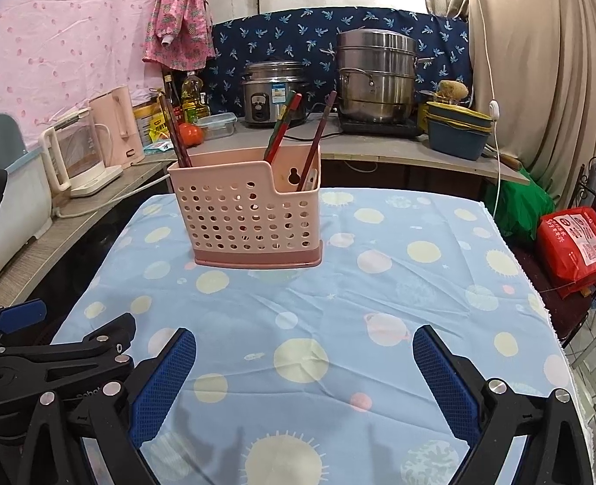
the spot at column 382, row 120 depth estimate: 78.9 centimeters
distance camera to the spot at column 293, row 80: 85.5 centimeters
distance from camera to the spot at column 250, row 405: 20.6 centimeters
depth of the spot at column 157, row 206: 54.9 centimeters
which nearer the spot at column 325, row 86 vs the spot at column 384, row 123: the spot at column 384, row 123
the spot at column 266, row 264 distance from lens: 35.8 centimeters
